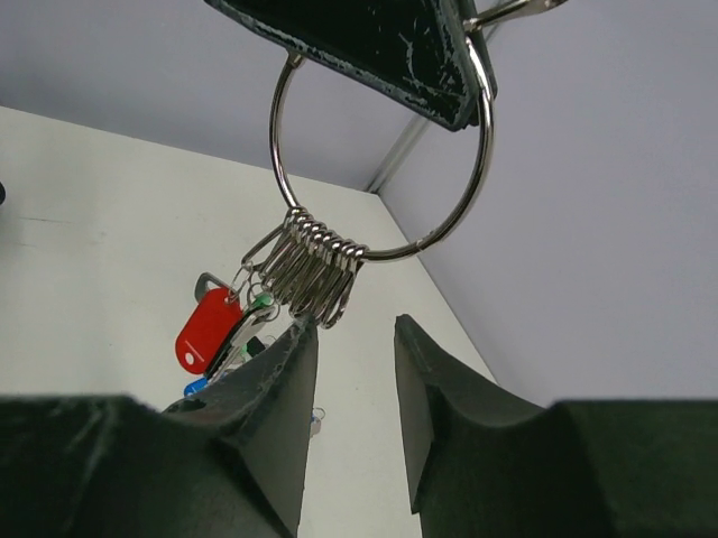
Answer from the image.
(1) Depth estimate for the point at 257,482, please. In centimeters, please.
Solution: 6.1 cm, roughly.
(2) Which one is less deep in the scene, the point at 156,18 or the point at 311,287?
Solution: Closer: the point at 311,287
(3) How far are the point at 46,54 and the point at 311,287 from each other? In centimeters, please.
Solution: 68.1 cm or so.
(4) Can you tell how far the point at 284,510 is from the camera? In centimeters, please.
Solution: Close to 8.3 cm.
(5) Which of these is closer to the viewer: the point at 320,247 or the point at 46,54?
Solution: Should be the point at 320,247.
